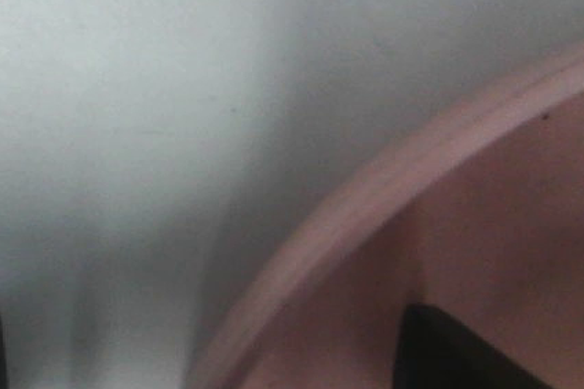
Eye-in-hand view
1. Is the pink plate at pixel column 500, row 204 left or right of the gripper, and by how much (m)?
Right: 0.051 m
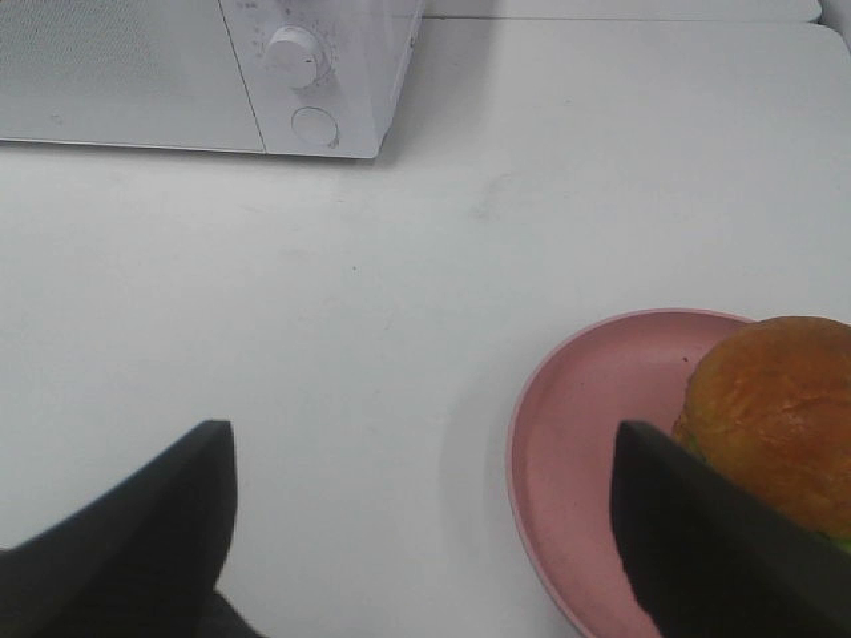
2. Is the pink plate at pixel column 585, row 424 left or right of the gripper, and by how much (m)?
Right: 0.093 m
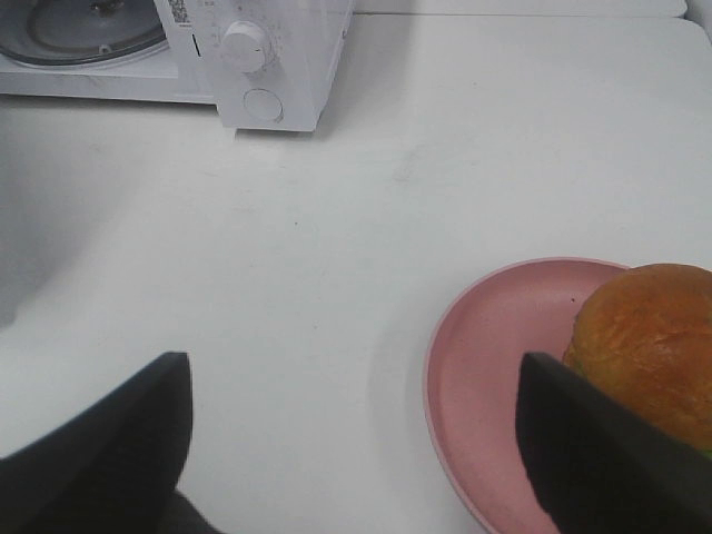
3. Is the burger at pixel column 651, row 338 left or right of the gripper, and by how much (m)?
Right: 0.150 m
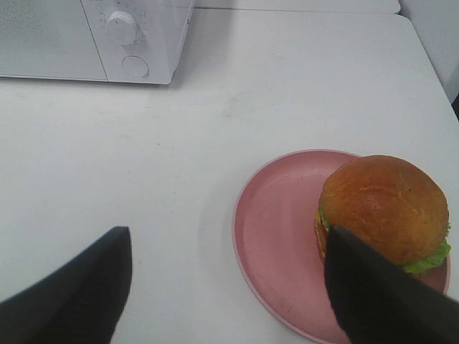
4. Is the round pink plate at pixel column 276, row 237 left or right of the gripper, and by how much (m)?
Right: 0.054 m
